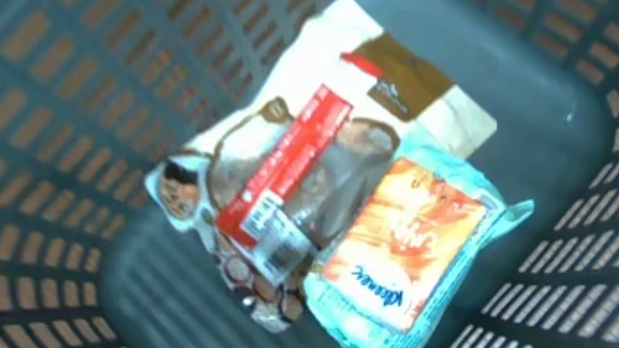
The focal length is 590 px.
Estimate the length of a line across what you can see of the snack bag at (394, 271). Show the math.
True size ≈ 11.6 cm
Edge pixels: (341, 341), (473, 169)
Size in pixels = √((473 - 341)² + (341 - 169)²) = 217 px
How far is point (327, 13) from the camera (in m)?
0.46
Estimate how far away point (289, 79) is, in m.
0.45
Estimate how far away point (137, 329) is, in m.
0.43
